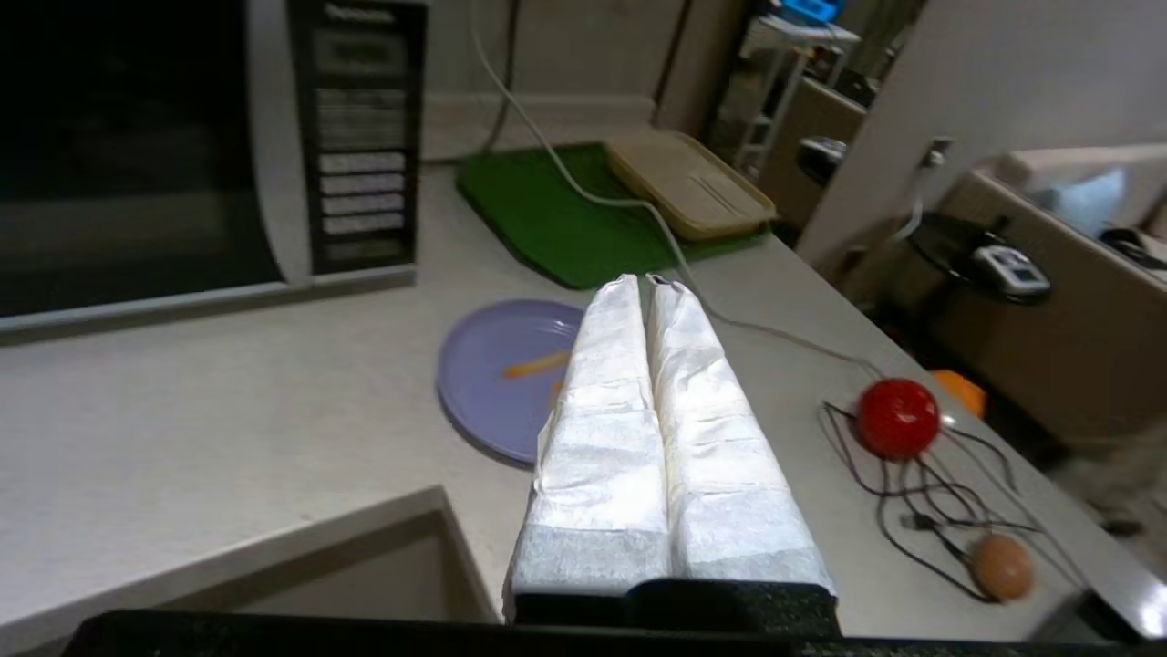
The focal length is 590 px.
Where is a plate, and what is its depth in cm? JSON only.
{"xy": [496, 366], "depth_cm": 55.7}
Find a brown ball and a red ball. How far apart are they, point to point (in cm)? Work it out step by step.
Brown ball: at (1000, 567), depth ~ 47.6 cm
Red ball: at (898, 418), depth ~ 53.3 cm
Difference in the image plane ~ 12.5 cm
Depth difference = 53.3 - 47.6 = 5.7 cm
Total distance = sqrt(difference in the image plane**2 + depth difference**2) = sqrt(12.5**2 + 5.7**2) = 13.7 cm
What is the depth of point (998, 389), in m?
1.533
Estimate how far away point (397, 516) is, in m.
0.445
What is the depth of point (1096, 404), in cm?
137.3
